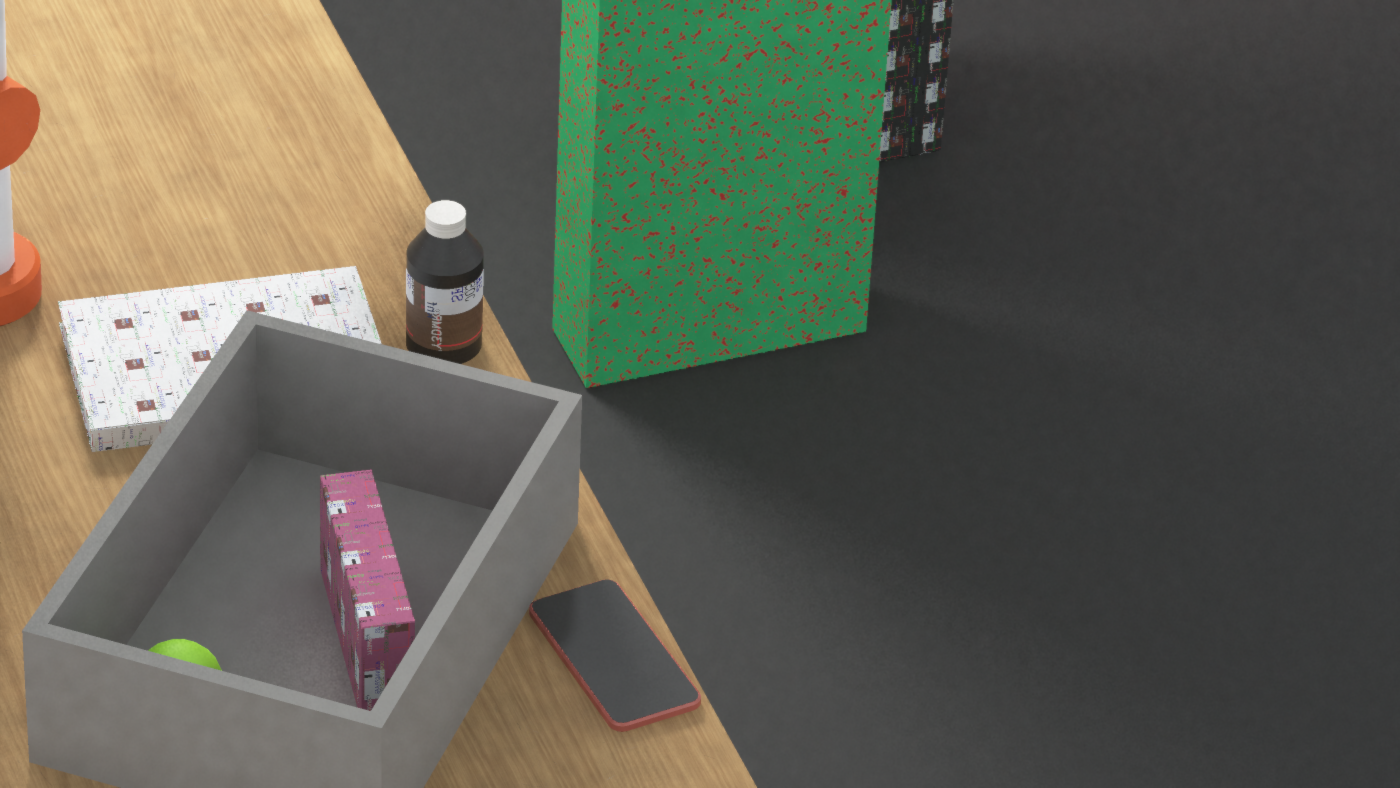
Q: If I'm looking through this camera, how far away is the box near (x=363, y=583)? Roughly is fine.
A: Roughly 3.6m.
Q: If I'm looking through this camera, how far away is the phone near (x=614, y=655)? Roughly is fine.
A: Roughly 3.7m.
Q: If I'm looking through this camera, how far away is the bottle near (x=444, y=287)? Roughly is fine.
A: Roughly 3.9m.
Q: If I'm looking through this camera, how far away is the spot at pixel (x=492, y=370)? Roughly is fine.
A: Roughly 3.9m.
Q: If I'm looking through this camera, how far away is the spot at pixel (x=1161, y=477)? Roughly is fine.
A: Roughly 5.0m.
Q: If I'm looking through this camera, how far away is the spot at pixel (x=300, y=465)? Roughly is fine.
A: Roughly 3.8m.
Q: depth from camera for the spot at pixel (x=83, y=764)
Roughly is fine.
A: Roughly 3.5m.
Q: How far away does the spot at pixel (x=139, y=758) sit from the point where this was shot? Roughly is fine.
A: Roughly 3.5m.
